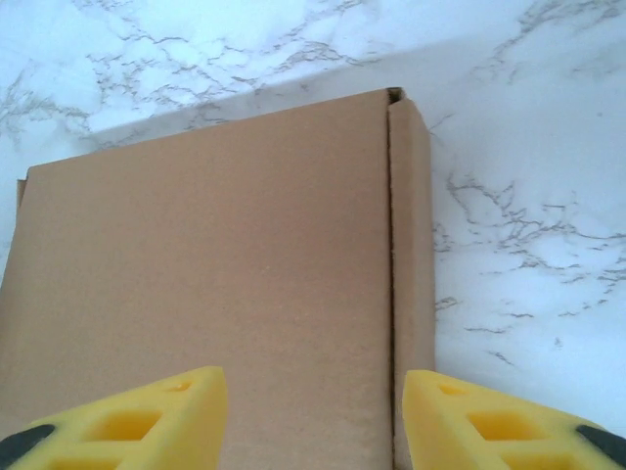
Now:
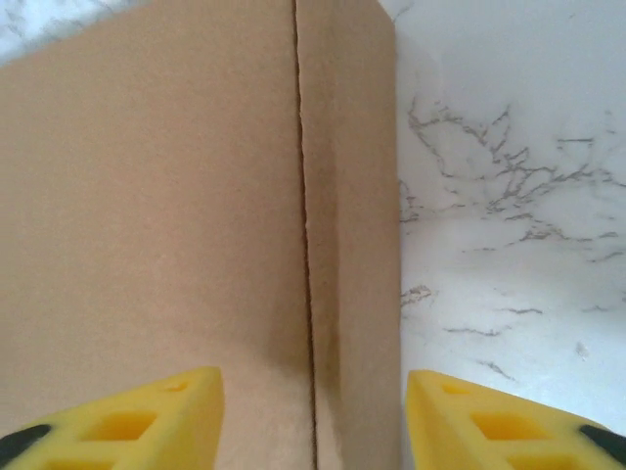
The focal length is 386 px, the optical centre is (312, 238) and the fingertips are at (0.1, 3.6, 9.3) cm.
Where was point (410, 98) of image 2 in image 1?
[448, 171]
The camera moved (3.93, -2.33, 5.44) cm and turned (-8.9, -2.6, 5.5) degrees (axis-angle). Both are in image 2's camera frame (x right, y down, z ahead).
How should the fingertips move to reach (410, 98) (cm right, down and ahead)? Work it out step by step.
Match in image 1: (448, 171)
Lens distortion: small
Without the rotation = (448, 171) rotated by (8.9, 2.6, -5.5) degrees = (464, 91)
Parallax in x = 464 - 410 = 54 px
Pixels from centre = 464 - 312 = 152 px
Depth = (focal length · move right - pixels from centre · move ahead) / parallax = (386 · 3.93 - 152 · 5.44) / 54 = (1516.98 - 826.88) / 54 = 690.1 / 54 = 12.8 cm
Right of the camera = (x - centre x) · depth / focal length = (410 - 312) · 12.8 / 386 = 3.2 cm
Down from the camera = (y - centre y) · depth / focal length = (98 - 238) · 12.8 / 386 = -4.6 cm
From the fingertips = (right, down, depth) - fingertips = (3.2, -4.6, 12.8) - (0.1, 3.6, 9.3) = (3.1, -8.2, 3.5) cm
Between the fingers? no
